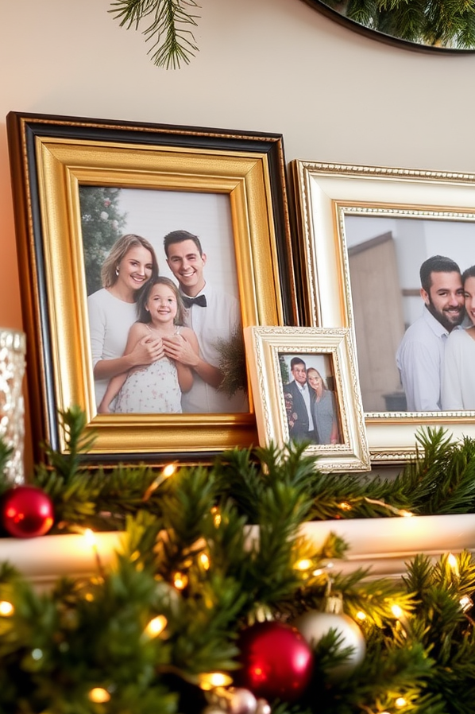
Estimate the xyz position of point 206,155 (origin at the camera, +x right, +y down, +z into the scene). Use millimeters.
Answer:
(-30, -198, 994)

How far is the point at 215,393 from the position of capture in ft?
3.12

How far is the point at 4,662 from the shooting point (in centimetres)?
60

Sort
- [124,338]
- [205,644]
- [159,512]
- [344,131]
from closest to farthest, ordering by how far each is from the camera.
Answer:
1. [205,644]
2. [159,512]
3. [124,338]
4. [344,131]

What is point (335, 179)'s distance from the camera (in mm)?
1032

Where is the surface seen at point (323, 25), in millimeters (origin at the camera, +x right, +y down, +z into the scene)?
(96, -366, 1123)

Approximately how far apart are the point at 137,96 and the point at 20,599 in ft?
2.03

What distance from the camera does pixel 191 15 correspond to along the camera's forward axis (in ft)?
3.51

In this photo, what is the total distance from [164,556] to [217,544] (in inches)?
1.9

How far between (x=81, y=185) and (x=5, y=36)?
0.61 ft

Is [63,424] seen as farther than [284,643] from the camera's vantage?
Yes

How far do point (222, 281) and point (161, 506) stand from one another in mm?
297

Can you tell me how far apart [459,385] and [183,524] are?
1.44 ft

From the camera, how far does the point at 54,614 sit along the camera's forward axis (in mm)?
583

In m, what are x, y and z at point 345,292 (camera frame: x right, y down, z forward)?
(0.11, -0.07, 1.01)

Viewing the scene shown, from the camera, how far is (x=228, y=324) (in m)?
0.97

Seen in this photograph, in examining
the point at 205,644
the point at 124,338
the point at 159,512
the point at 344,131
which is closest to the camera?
the point at 205,644

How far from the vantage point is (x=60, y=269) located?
0.92 m

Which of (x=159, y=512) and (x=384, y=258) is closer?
(x=159, y=512)

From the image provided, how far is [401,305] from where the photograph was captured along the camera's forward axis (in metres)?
1.05

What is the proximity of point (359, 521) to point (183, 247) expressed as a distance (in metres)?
0.33

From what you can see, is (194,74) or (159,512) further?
(194,74)

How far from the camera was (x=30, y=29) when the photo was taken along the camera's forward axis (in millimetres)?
1018
